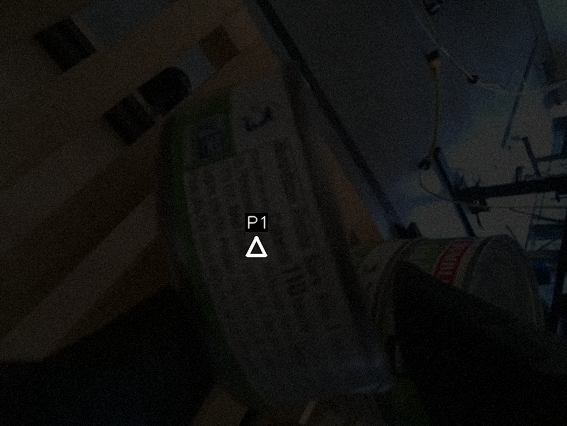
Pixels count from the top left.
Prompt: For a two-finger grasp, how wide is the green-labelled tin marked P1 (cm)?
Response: 3.6 cm

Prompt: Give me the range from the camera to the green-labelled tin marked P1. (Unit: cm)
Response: 7.7 cm

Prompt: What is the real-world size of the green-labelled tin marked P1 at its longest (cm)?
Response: 7.2 cm

